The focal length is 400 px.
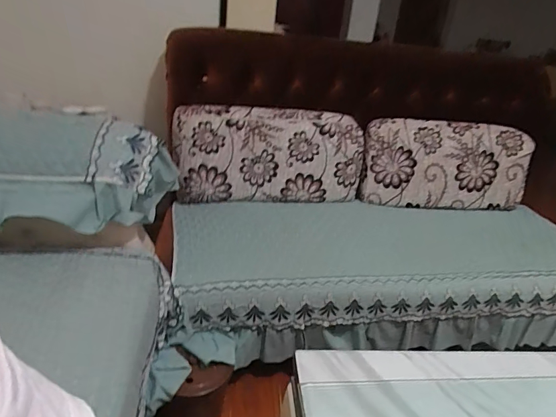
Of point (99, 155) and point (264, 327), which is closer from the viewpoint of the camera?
point (99, 155)

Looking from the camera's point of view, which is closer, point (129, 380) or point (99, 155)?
point (129, 380)

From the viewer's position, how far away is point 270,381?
124.8 cm

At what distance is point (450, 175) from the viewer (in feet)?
5.215

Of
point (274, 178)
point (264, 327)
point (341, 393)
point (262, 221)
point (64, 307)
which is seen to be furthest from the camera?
point (274, 178)

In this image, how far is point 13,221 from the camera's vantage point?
3.440 ft

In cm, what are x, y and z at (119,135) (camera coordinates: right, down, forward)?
(-41.4, -19.2, 105.5)

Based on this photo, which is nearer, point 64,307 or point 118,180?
point 64,307

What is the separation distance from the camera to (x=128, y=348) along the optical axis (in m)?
0.827

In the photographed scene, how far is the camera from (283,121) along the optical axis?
1.478 meters

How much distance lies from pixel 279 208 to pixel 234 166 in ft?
0.740

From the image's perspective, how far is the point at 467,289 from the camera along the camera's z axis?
3.977ft

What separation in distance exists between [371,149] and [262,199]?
0.457 metres

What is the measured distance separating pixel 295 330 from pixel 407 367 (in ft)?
1.505

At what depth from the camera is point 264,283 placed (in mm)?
1129

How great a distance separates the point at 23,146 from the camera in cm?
106.1

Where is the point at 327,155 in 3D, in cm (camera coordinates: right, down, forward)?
(18.6, -19.6, 150.6)

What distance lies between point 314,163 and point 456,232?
579 millimetres

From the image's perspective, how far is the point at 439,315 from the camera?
123.1 cm

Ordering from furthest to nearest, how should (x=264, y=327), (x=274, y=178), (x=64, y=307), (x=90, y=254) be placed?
(x=274, y=178), (x=264, y=327), (x=90, y=254), (x=64, y=307)

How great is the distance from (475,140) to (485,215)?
305 millimetres

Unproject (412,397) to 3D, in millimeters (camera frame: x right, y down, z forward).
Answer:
(240, 336, 721)

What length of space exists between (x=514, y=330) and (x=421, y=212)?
516 mm
